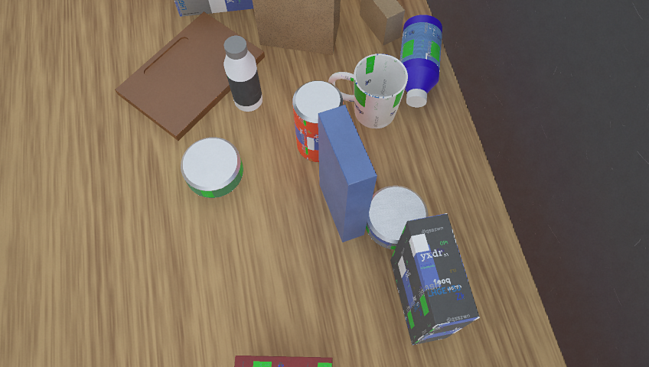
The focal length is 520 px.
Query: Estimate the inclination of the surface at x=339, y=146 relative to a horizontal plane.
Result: About 0°
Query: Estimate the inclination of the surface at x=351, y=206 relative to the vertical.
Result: About 0°
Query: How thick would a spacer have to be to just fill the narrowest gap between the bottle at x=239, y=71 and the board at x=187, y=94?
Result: About 0.4 inches
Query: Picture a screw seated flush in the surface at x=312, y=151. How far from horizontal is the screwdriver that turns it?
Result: About 0°
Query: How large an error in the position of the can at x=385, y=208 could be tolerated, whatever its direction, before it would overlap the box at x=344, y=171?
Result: About 0.2 inches
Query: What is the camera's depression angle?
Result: About 66°
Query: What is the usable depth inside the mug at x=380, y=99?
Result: About 3.5 inches
